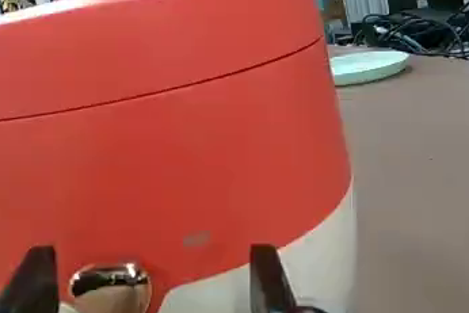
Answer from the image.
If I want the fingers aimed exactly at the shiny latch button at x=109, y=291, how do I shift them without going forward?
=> left 15 mm / down 11 mm
